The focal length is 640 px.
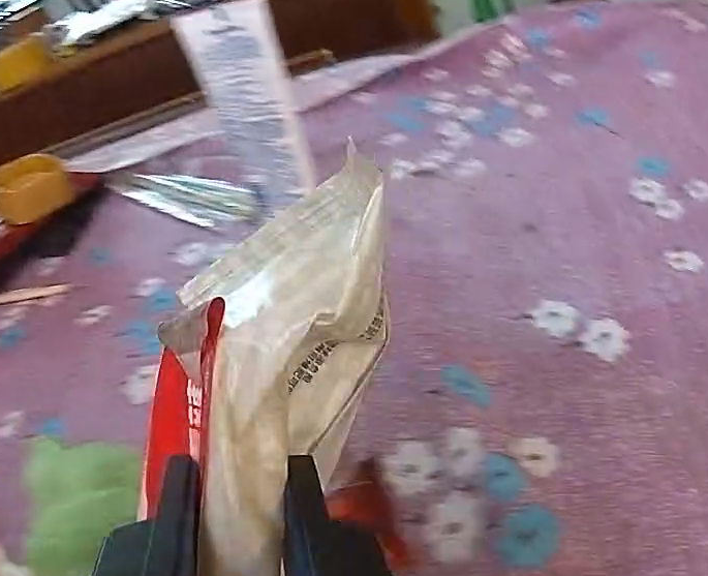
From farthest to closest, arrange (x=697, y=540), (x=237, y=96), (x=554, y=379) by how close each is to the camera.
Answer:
(x=237, y=96), (x=554, y=379), (x=697, y=540)

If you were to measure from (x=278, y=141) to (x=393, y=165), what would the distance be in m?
0.120

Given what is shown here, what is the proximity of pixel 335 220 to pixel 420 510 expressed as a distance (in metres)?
0.139

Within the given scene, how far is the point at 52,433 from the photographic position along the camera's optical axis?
12.60 inches

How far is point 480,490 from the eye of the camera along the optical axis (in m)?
0.235

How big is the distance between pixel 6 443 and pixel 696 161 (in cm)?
46.5

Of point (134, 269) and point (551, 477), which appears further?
point (134, 269)

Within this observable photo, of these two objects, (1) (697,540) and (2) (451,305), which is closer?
(1) (697,540)

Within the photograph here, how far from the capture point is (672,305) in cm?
28.5

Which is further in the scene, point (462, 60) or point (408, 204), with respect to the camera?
point (462, 60)

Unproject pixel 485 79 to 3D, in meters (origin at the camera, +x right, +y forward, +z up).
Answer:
(0.125, 0.552, 0.189)

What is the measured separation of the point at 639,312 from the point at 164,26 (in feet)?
2.320

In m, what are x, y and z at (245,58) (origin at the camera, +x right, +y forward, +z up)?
(-0.057, 0.338, 0.130)

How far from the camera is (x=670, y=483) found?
0.704 feet

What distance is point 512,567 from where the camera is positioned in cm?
20.8

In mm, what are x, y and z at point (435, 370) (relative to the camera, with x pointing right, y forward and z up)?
(39, 294, -38)

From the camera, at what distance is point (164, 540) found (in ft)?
0.286

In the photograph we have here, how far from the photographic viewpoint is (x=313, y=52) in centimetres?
80.6

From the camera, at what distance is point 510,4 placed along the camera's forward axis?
2.996ft

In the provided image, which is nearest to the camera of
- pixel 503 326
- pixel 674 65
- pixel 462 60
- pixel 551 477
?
pixel 551 477

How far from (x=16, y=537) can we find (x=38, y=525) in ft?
0.274

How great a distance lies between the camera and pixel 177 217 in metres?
0.482

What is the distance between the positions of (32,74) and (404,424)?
804mm
